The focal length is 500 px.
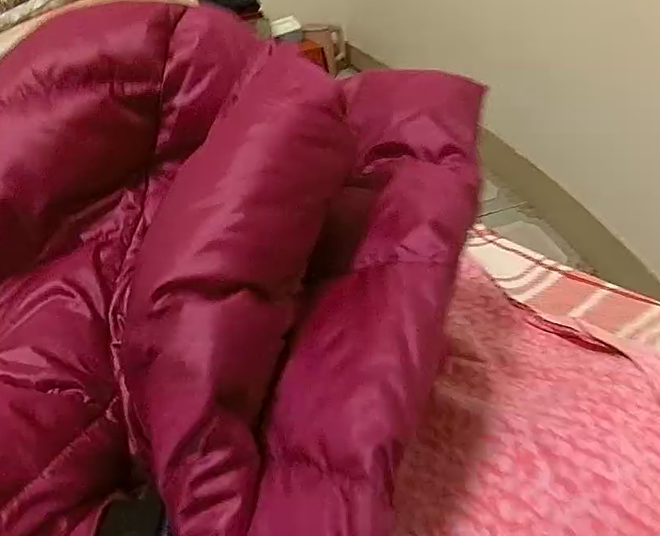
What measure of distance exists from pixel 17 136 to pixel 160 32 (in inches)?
2.14

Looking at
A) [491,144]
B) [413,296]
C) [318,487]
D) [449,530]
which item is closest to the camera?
[318,487]

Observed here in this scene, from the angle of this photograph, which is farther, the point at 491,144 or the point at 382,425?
the point at 491,144

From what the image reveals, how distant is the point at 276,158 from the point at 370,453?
2.42 inches

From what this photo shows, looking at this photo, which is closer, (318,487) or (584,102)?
(318,487)

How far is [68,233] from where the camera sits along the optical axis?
0.432ft

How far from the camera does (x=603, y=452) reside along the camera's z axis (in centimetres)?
13.1

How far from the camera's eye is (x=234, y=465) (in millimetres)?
82

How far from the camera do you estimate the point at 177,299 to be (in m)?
0.090

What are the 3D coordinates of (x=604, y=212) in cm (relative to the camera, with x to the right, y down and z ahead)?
(64.3, -14.6, 101.1)

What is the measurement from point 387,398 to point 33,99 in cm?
13.4

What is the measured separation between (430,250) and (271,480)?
5.7cm

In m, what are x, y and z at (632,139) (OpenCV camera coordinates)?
(0.644, -0.285, 0.869)

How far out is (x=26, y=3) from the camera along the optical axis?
1.106m

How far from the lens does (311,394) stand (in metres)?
0.090

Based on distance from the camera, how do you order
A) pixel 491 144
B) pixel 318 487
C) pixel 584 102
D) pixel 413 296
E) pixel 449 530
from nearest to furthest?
pixel 318 487, pixel 413 296, pixel 449 530, pixel 584 102, pixel 491 144

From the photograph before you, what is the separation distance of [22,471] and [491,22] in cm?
135.9

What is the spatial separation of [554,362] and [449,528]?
8.3 cm

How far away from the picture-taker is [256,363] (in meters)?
0.091

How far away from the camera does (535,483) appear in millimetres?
127

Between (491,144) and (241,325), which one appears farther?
(491,144)

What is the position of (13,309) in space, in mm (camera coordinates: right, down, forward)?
(-90, 10, 120)

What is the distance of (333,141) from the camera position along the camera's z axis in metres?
0.107
